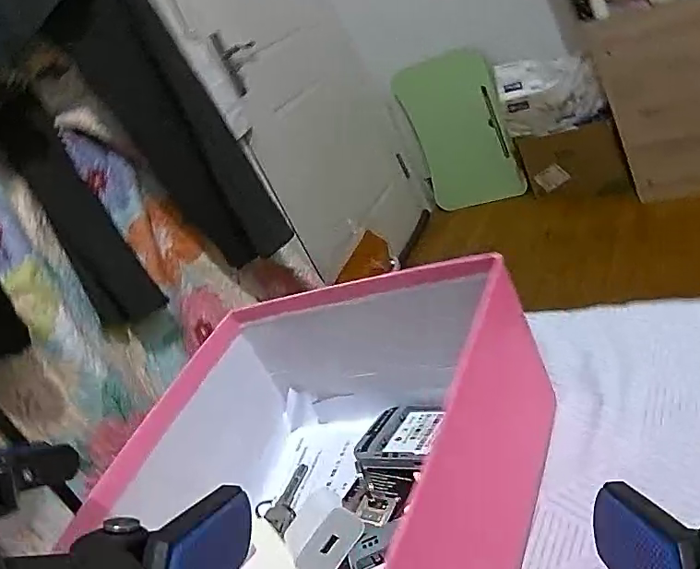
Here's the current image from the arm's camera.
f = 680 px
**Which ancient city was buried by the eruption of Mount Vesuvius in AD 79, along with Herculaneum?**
The city of Pompeii was buried by that eruption.

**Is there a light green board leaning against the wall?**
Yes, there is.

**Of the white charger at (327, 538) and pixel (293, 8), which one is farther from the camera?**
pixel (293, 8)

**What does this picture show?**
An open pink box holding a key, a white charger and other small items sits on a white surface in a room with a door and a wooden floor.

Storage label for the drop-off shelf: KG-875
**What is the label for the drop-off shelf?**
The drop-off shelf's label is KG-875.

